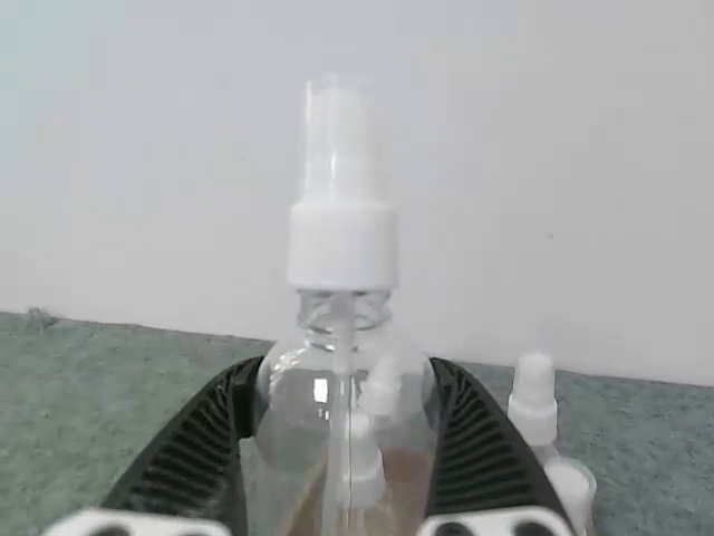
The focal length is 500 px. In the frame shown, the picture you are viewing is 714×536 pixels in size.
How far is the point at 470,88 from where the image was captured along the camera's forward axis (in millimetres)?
456

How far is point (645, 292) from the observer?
1.662 feet

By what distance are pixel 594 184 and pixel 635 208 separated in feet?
0.149

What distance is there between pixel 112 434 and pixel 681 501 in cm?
48.2

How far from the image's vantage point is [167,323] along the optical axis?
645mm

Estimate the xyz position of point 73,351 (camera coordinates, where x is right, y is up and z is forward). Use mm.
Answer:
(-339, -95, 583)

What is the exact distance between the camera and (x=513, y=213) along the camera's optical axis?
0.497 meters

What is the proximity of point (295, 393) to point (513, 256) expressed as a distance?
0.435m

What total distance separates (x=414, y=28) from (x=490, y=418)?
1.360 feet

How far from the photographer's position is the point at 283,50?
468 millimetres

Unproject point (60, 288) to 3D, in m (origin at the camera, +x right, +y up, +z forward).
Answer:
(-0.398, -0.026, 0.658)

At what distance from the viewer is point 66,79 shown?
523mm

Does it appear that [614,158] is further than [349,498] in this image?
Yes

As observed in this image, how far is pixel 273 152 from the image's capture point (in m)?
0.512

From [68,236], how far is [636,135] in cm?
63.0

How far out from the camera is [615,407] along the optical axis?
47.7 centimetres

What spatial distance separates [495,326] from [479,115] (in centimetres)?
22.3

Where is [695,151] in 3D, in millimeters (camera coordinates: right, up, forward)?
(293, 104, 448)

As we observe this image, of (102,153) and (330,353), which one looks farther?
(102,153)

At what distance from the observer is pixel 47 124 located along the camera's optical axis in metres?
0.553

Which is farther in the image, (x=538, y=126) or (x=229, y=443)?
(x=538, y=126)
